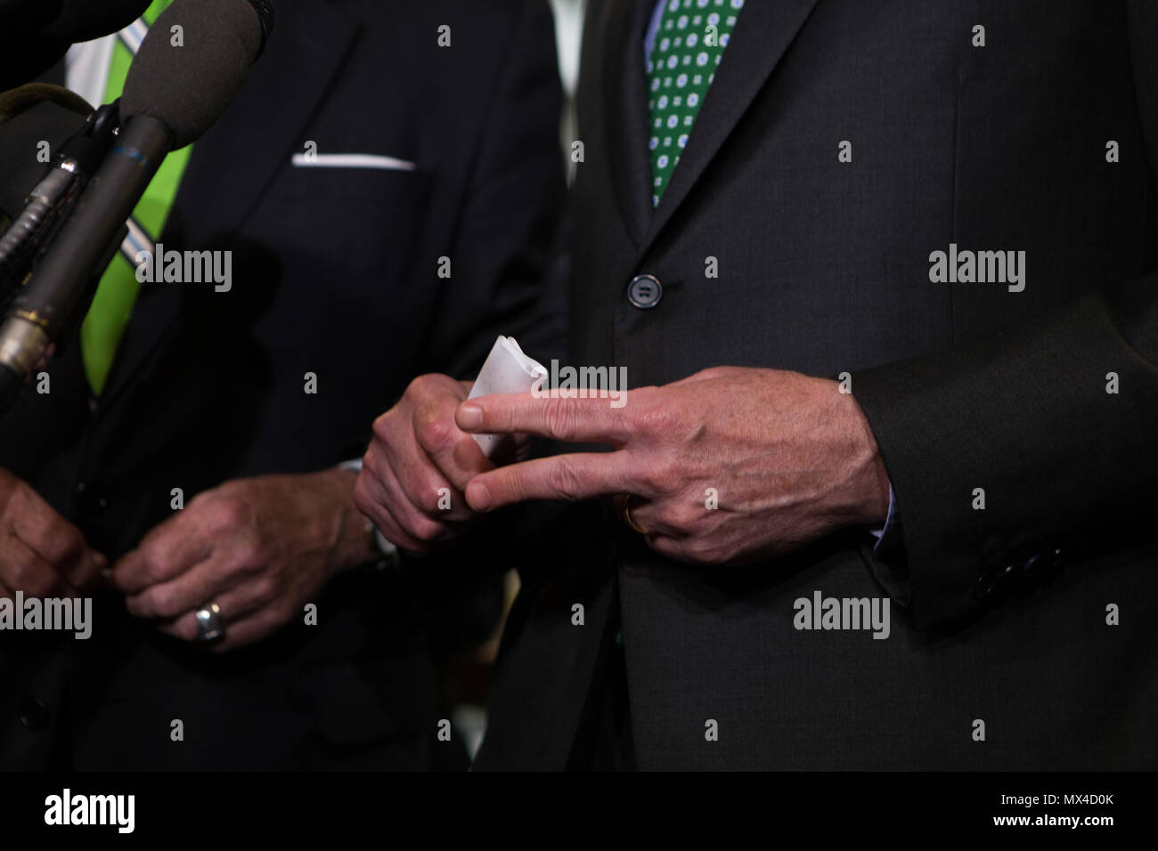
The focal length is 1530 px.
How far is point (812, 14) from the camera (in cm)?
74.6
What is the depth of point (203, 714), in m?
0.910
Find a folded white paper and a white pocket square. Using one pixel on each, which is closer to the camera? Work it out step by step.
Folded white paper: at (505, 380), depth ≈ 70.3 cm
White pocket square: at (352, 161), depth ≈ 94.8 cm
Comparison: 70.3 < 94.8
Closer to the camera: folded white paper
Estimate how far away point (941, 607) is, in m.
0.693
